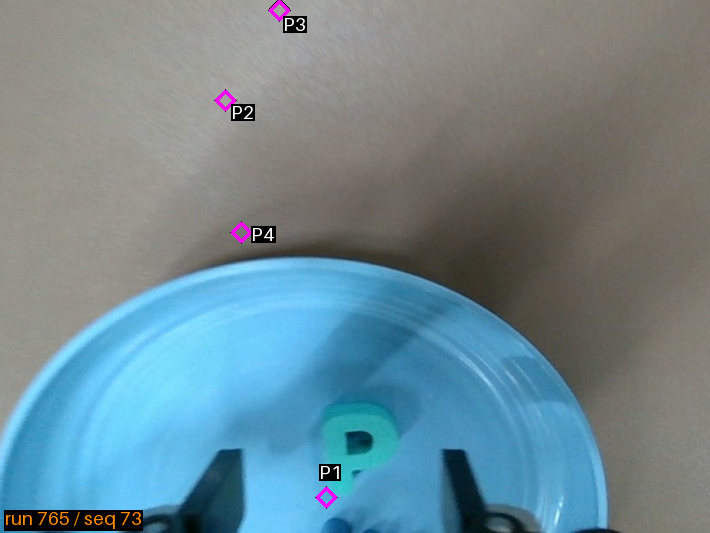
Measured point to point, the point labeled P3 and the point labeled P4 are 6.7 cm apart.
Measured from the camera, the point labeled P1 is 18.2 cm away.
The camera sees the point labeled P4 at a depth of 16.8 cm.
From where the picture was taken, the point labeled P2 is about 15.9 cm away.
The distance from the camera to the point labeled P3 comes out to 15.4 cm.
